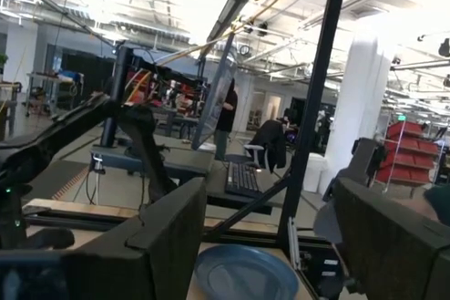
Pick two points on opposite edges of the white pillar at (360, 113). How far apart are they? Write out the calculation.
Physical size ~ 58.6 cm
Edges: (336, 107), (377, 118)
Size in pixels = sqrt((377 - 336)**2 + (118 - 107)**2) = 42 px
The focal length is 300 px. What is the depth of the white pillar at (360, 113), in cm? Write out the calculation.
Depth = focal length * physical size / size in pixels = 300 * 58.6 / 42 = 418.6 cm
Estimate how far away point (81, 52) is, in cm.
524.1
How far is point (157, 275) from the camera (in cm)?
6.3
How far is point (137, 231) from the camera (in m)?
0.066
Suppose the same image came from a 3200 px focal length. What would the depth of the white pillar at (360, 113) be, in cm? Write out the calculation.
Depth = focal length * physical size / size in pixels = 3200 * 58.6 / 42 = 4464.8 cm
